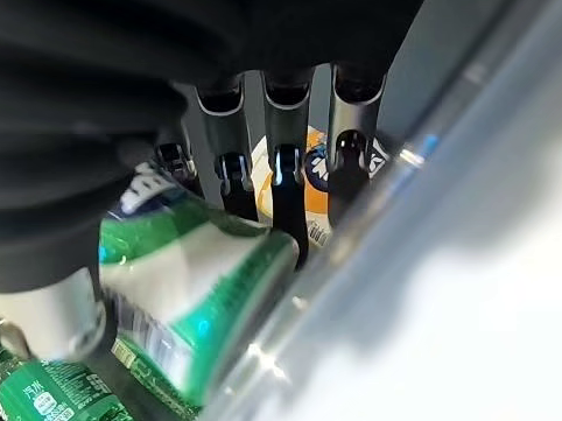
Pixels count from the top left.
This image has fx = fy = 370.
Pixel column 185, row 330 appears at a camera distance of 7.5 cm.
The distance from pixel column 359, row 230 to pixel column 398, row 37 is 7.5 cm.
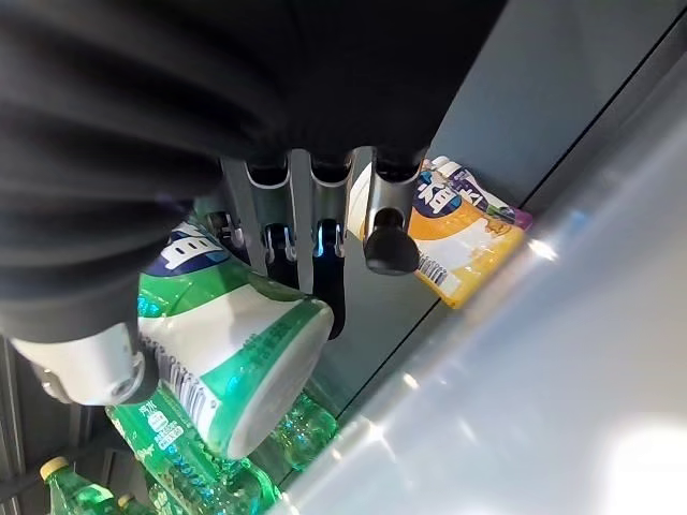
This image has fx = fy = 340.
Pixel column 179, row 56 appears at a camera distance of 4.5 cm.
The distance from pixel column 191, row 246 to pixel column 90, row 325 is 3.1 cm.
